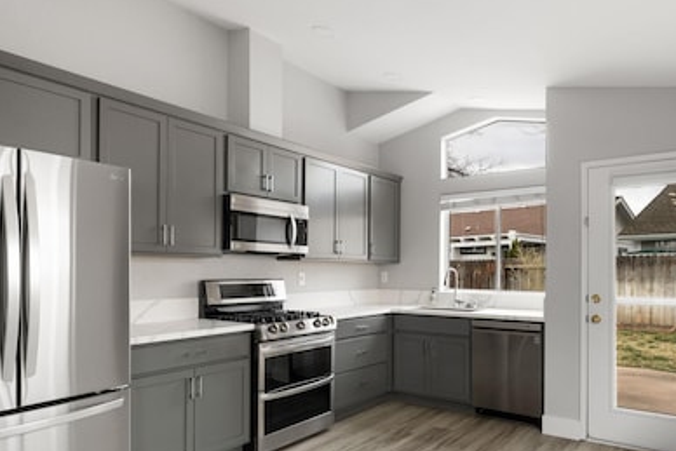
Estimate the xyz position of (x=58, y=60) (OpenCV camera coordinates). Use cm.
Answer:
(-156, -93, 333)

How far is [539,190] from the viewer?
4.50m

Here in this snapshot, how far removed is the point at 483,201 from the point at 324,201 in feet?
5.10

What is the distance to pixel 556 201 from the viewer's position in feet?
11.9

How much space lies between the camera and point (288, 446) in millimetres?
3557

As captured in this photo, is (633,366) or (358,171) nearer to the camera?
(633,366)

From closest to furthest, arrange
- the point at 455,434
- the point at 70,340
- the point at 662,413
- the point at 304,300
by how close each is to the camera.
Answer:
the point at 70,340 → the point at 662,413 → the point at 455,434 → the point at 304,300

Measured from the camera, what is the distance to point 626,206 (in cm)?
334

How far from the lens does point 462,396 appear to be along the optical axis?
13.5 feet

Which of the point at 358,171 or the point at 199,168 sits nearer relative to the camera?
the point at 199,168

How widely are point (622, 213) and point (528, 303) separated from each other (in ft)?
4.63

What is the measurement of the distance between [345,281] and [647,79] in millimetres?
3171

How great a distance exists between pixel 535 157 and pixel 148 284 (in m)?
3.49

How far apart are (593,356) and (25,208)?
3.41 meters

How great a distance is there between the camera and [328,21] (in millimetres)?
3587

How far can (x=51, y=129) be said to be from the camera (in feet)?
9.54

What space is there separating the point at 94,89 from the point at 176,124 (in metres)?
0.50

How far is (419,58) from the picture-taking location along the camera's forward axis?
12.6 ft

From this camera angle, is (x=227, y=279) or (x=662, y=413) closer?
(x=662, y=413)

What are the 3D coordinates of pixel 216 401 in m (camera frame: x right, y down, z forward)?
(-0.72, 1.09, 3.16)

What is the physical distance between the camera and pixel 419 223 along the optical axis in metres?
5.30

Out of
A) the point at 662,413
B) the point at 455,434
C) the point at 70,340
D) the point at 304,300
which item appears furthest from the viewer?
the point at 304,300

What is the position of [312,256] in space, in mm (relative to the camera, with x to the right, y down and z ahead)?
(-188, 282, 4439)
